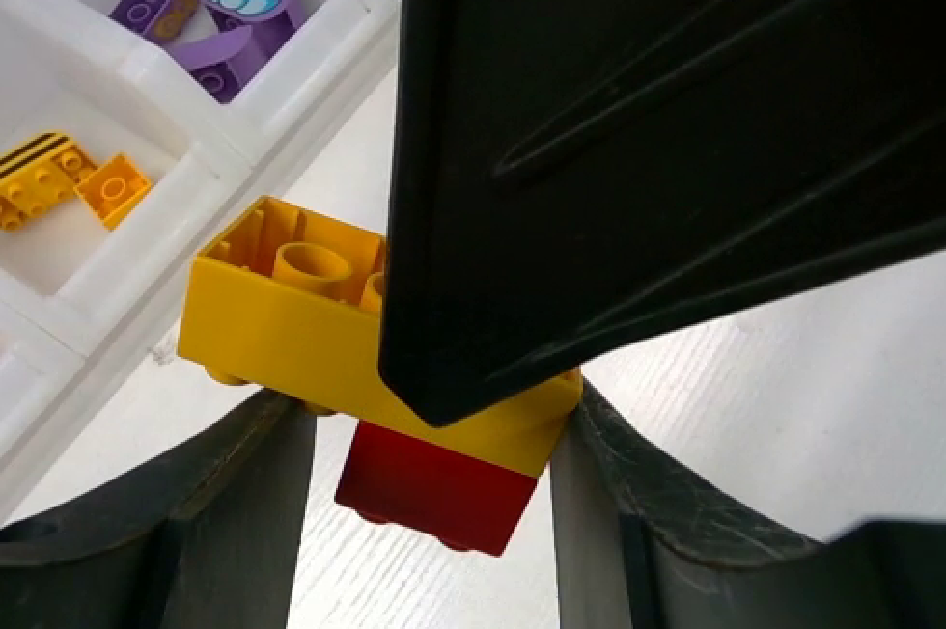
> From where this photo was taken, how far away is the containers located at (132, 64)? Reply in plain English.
The depth is 0.343 meters.
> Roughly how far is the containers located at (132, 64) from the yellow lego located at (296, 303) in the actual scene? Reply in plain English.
I get 0.282 meters.
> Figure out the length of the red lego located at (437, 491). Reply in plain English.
close to 0.031 meters
